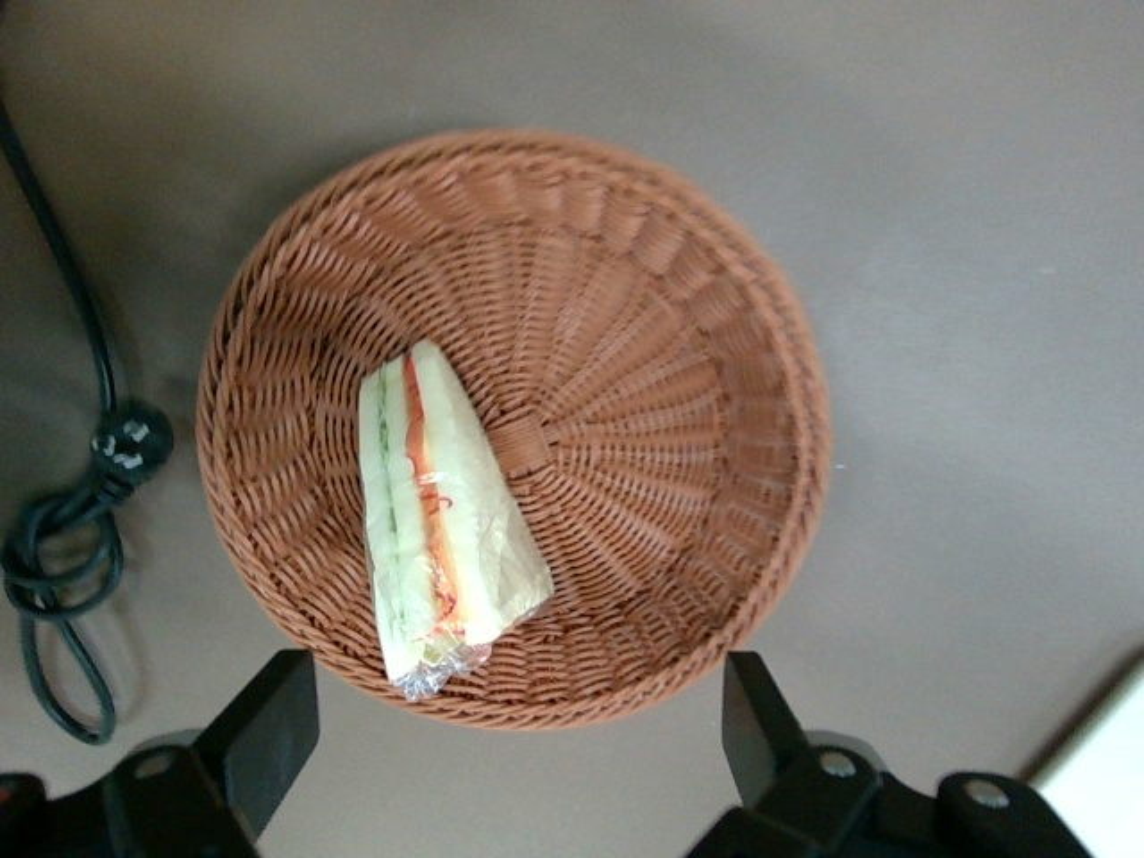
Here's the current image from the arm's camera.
- Edge to edge, how wide is the basket? (Unit: centimeters)
= 28.9
- Please report the distance between the lens and the basket. (Unit: centimeters)
= 34.0
